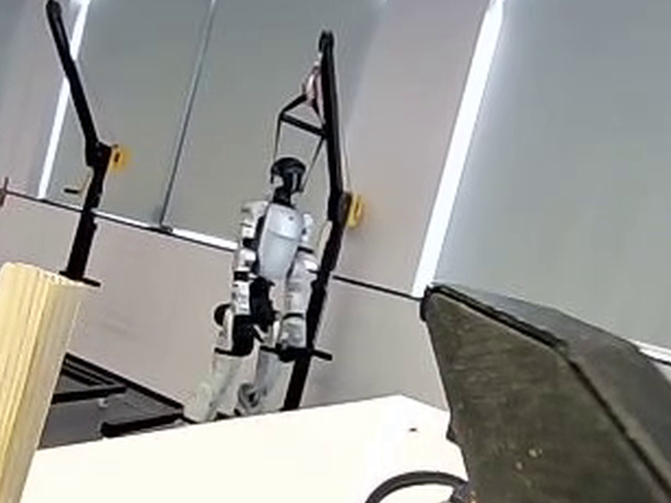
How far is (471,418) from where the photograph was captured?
0.336 ft

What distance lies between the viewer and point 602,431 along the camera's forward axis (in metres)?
0.08

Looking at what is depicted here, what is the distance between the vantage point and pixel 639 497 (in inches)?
3.01

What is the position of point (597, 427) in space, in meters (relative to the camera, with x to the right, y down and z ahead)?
(0.027, 0.018, 0.078)

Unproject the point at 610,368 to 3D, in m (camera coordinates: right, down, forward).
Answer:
(0.029, 0.013, 0.081)

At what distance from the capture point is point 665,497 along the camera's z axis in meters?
0.08

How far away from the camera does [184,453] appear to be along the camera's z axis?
68.0cm

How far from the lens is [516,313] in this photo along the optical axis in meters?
0.09

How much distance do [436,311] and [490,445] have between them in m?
0.02

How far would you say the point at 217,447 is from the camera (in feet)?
2.41

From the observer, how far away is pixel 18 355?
0.674 feet

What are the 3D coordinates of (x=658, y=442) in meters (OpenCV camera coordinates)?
(0.032, 0.019, 0.076)

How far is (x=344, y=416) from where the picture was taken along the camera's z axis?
1.06 metres
